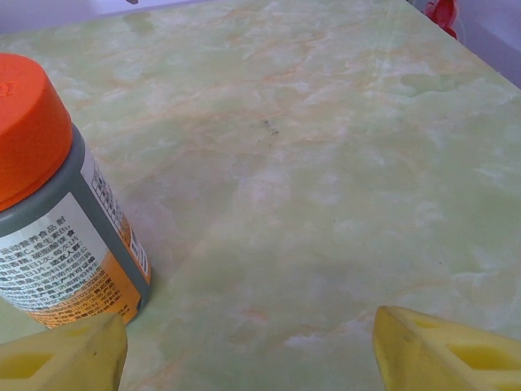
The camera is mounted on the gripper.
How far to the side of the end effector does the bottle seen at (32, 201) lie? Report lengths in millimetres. left by 57 millimetres
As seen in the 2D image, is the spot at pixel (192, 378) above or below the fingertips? below
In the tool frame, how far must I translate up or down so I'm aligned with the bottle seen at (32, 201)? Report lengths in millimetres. up by 32 millimetres
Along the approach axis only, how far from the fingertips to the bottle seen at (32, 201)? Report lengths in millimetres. 11 millimetres
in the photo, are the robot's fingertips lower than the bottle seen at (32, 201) yes
